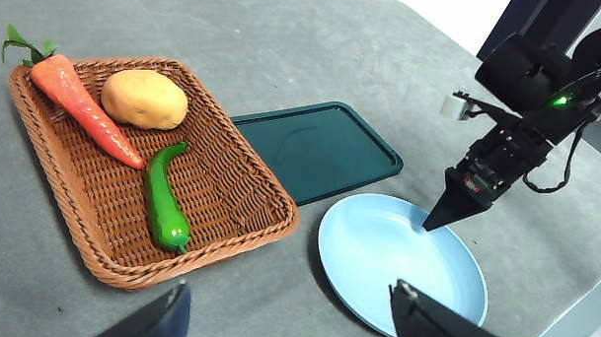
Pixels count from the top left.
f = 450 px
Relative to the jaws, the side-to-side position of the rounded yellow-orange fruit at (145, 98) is 15.8 cm to the left.
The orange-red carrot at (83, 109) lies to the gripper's left.
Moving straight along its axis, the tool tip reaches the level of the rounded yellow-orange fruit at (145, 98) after 38.0 cm.
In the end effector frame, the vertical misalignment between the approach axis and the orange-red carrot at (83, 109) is 0.4 cm up.
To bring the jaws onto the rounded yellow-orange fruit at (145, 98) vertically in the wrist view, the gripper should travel 1.1 cm up.
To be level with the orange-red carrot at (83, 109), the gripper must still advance 34.2 cm.
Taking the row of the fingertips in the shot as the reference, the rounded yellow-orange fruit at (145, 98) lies above it.
